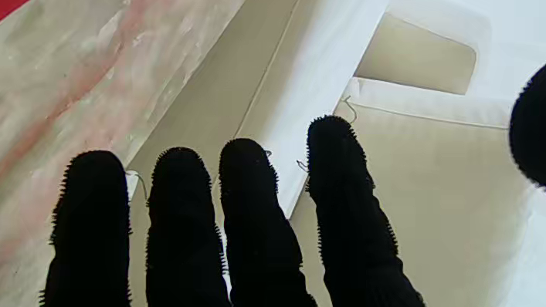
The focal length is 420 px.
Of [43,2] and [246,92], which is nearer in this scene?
[43,2]

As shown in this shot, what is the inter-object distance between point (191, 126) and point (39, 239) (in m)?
0.169

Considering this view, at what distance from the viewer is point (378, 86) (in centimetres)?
44.4

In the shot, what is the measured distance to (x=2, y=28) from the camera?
187 mm

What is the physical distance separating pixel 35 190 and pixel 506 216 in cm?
42.0

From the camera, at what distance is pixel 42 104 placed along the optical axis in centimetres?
24.4

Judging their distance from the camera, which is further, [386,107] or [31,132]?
[386,107]

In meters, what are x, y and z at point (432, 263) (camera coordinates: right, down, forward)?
(0.155, 0.107, 0.413)

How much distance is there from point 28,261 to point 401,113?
36.2cm

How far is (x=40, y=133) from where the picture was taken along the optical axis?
0.259 metres

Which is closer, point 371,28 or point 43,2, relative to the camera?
point 43,2

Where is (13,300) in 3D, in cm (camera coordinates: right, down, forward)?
(-20.9, 11.9, 33.9)

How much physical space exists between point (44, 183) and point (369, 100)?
1.003 ft

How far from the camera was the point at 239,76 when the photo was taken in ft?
1.476

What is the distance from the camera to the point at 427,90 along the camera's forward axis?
44.0 cm

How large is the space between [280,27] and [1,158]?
321 mm

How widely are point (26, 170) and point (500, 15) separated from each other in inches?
21.01

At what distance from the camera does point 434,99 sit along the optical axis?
0.437m

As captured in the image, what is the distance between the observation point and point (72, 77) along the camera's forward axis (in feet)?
0.842

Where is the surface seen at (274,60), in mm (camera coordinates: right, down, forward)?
(2, -102, 461)

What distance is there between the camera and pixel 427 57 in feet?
1.578
